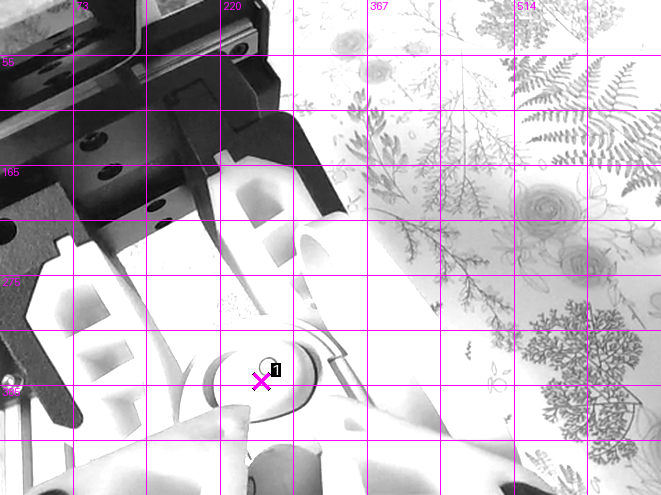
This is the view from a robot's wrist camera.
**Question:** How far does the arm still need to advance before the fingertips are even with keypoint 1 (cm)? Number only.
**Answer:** 1.5

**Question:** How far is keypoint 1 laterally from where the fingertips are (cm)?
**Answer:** left: 0.4

